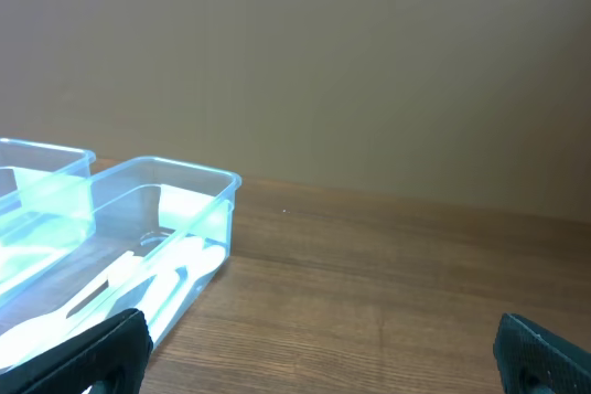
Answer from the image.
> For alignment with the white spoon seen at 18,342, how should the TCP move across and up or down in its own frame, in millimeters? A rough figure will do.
244 mm to the left, then 152 mm down
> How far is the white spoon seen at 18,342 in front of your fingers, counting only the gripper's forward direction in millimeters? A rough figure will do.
about 136 mm
